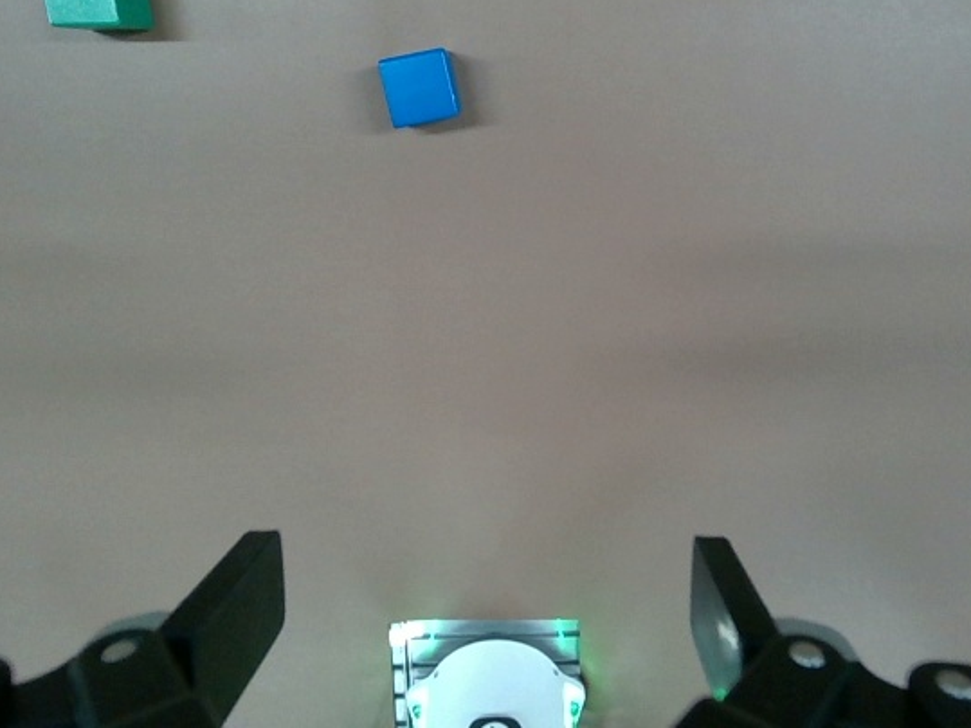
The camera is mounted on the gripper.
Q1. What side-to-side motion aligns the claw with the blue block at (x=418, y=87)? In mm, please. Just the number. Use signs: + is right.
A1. -76

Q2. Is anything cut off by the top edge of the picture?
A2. Yes, the green block in the upper left is cut off by the top edge.

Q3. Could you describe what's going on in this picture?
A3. A robot gripper with two black fingers looks out over a plain greyish-beige surface. A blue block sits near the top, and part of a green block shows in the upper left corner. Between the fingers at the bottom is a white and silvery part with a greenish glow.

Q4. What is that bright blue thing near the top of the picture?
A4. A small blue block

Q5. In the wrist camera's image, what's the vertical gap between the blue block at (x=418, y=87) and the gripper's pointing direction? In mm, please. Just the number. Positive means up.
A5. 173

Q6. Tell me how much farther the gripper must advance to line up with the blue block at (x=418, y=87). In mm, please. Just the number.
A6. 371

